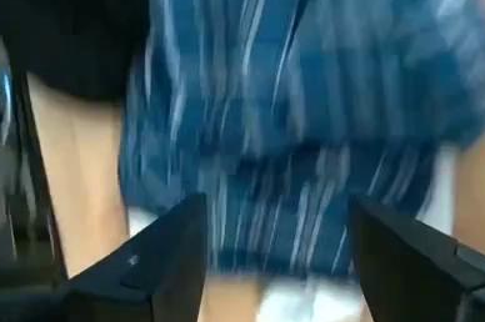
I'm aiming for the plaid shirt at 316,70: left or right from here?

Right

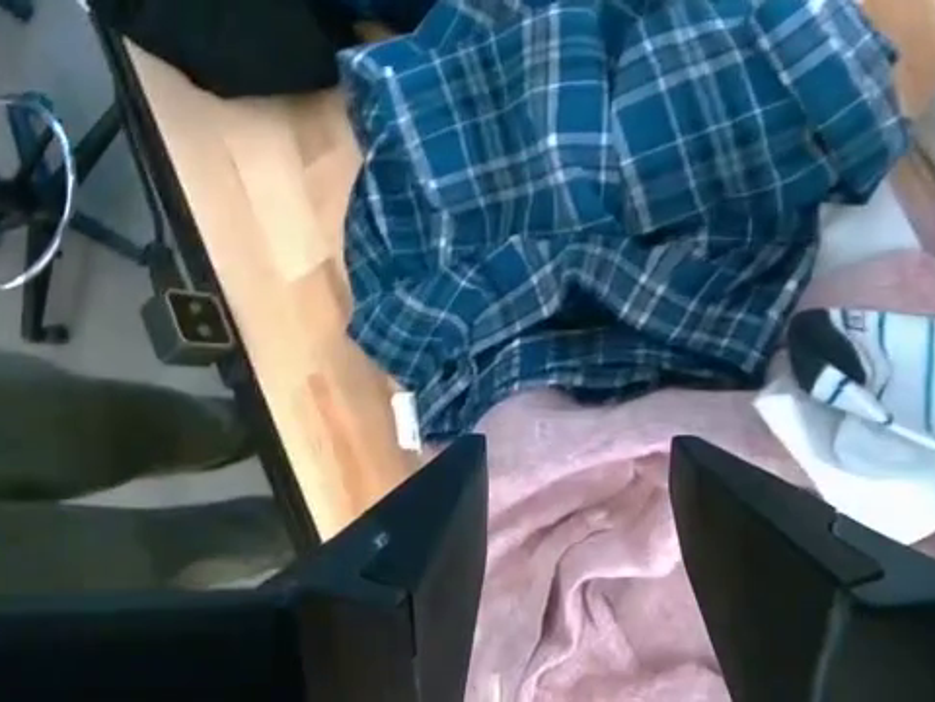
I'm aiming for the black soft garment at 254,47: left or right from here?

Left

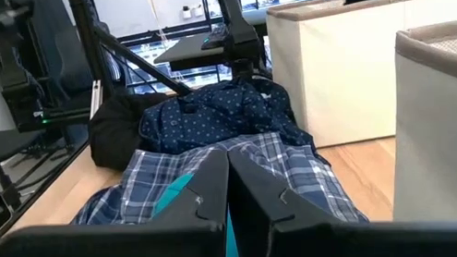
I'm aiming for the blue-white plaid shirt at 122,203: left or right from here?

Left

